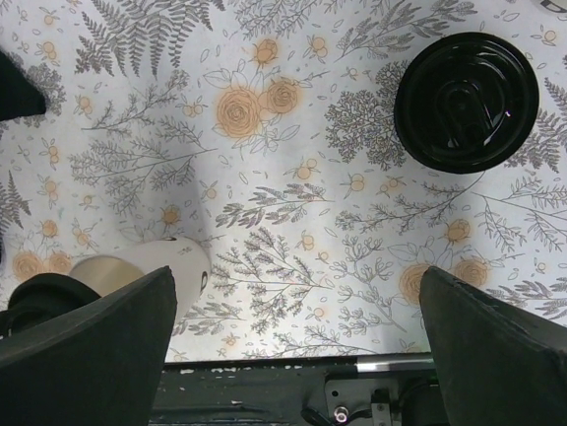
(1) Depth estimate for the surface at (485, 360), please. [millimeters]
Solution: 94mm
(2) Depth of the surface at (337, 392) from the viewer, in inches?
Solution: 15.6in
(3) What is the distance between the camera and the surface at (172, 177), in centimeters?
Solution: 40.6cm
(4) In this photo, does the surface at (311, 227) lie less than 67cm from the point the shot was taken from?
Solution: yes
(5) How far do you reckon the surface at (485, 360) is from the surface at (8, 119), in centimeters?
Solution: 47.7cm
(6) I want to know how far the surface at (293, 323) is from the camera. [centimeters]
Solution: 40.4cm
